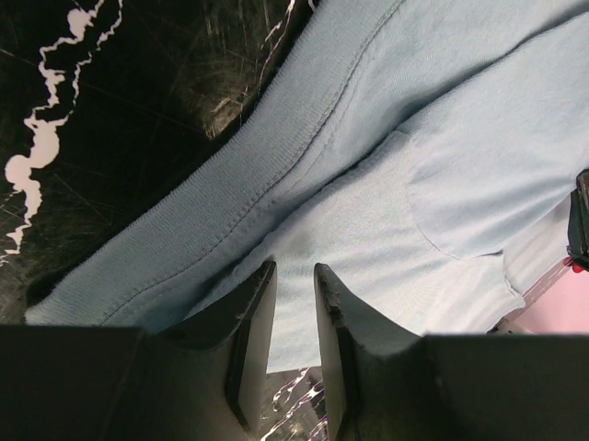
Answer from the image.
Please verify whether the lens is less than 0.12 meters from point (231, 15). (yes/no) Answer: yes
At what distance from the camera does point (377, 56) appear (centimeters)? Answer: 10.9 centimeters
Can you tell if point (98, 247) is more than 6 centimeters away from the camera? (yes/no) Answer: yes
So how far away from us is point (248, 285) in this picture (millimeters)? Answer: 112 millimeters
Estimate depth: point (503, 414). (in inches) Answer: 1.2 inches
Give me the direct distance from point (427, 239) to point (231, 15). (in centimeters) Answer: 16.2 centimeters
